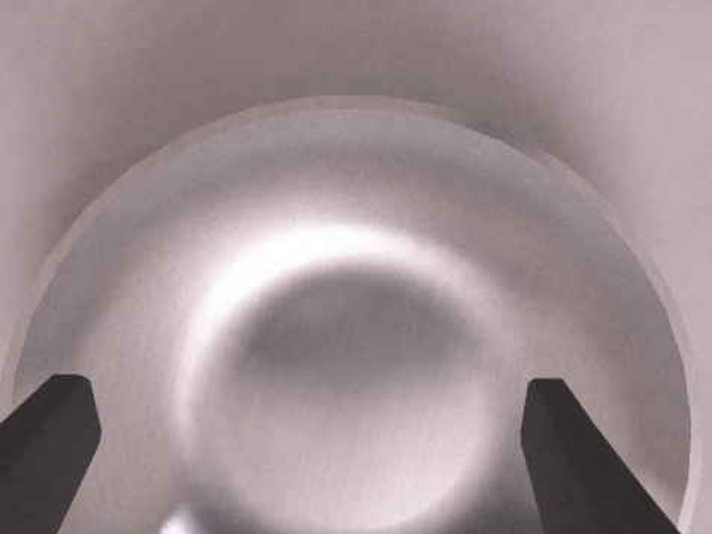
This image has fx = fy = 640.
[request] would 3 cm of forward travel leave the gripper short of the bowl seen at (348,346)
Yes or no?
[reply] yes
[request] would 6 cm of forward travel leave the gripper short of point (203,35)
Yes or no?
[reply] yes
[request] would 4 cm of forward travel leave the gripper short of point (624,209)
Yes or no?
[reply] yes
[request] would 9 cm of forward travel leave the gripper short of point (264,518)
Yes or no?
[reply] no
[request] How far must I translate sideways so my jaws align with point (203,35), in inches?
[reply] 1.4 in left
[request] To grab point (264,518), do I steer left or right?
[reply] left
